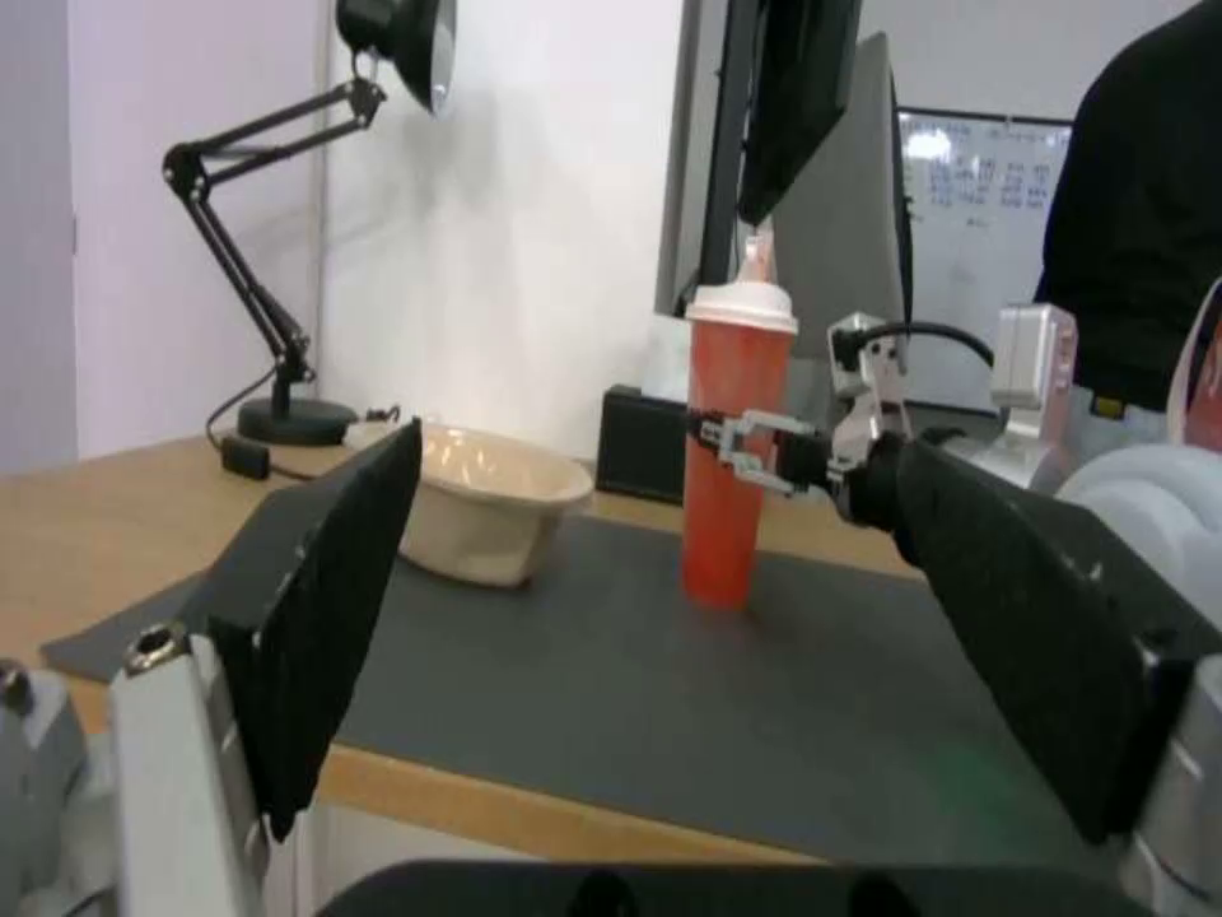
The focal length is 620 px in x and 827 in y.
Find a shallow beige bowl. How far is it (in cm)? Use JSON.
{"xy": [494, 494], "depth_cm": 42.4}
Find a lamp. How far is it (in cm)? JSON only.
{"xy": [299, 418], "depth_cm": 79.0}
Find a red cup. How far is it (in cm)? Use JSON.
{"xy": [745, 326], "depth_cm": 45.3}
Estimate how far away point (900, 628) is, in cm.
50.8
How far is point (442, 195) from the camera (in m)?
0.95
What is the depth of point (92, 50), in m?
0.96
